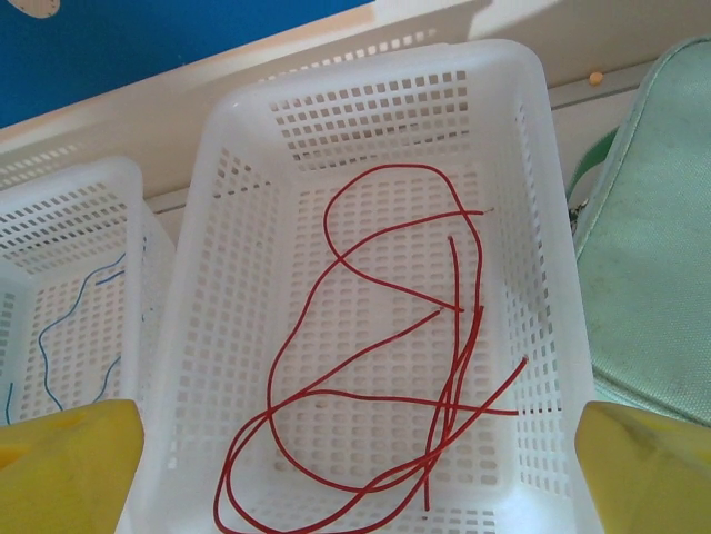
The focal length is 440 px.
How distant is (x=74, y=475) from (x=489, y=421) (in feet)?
0.953

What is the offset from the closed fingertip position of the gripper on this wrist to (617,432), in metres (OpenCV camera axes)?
(0.048, -0.003, -0.013)

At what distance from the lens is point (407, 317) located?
358 millimetres

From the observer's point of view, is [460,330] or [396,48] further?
[396,48]

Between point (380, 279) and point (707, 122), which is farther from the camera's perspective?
point (380, 279)

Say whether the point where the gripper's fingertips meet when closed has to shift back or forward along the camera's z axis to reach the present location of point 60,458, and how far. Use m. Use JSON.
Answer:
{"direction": "back", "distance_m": 0.023}

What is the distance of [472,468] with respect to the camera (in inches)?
12.06

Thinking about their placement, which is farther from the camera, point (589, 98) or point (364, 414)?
point (589, 98)

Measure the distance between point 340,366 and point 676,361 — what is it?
0.728ft

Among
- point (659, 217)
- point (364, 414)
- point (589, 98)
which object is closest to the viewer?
point (659, 217)

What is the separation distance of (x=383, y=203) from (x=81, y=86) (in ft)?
0.920

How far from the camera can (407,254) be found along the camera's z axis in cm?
37.7

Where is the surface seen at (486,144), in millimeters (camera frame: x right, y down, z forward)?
(111, -103, 365)

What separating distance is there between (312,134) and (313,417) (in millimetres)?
243

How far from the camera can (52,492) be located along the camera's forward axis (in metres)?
0.069

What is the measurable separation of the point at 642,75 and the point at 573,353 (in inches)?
12.72

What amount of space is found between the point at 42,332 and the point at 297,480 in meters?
0.305

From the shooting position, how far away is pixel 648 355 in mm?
230

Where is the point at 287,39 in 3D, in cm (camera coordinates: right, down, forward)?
(-5.4, -18.4, 35.2)

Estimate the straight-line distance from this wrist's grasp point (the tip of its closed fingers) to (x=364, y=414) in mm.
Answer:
258

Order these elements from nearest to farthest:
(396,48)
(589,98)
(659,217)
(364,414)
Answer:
1. (659,217)
2. (364,414)
3. (396,48)
4. (589,98)

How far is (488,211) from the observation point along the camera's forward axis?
36.5 centimetres

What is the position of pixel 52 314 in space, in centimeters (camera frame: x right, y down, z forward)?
(-32.3, 5.1, 46.5)

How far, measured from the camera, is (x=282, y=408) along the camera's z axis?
359 millimetres

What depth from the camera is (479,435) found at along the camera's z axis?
1.026ft

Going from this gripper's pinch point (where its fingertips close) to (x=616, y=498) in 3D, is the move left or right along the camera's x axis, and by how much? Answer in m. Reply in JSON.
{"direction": "right", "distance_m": 0.048}

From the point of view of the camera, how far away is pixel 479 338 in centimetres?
33.7
